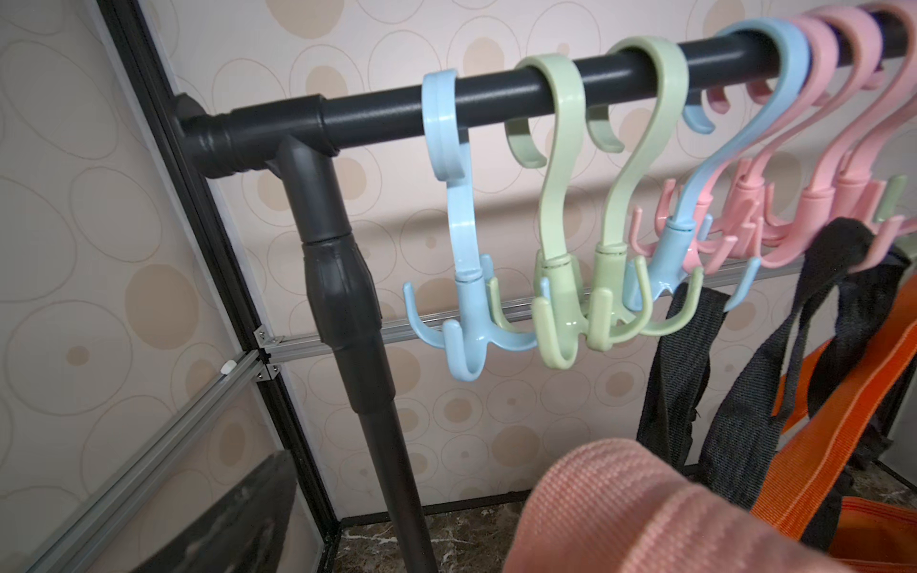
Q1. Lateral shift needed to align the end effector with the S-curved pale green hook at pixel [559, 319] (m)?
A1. The lateral move that lines the hand up with the S-curved pale green hook at pixel [559, 319] is 0.050 m right.

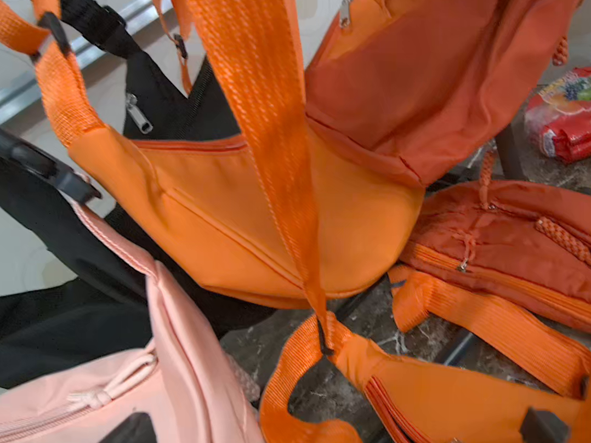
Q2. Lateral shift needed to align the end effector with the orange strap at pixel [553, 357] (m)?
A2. The lateral move that lines the hand up with the orange strap at pixel [553, 357] is 0.195 m right.

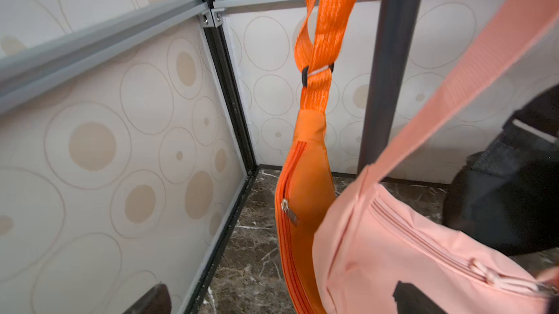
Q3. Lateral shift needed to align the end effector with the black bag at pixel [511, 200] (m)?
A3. The lateral move that lines the hand up with the black bag at pixel [511, 200] is 0.223 m right.

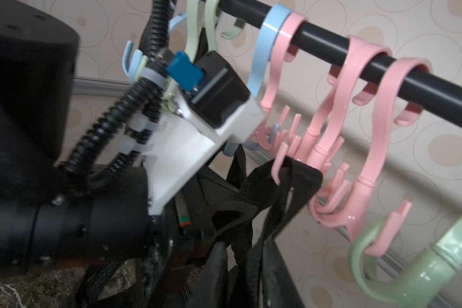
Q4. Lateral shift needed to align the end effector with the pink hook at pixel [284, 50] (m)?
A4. The lateral move that lines the hand up with the pink hook at pixel [284, 50] is 0.028 m right.

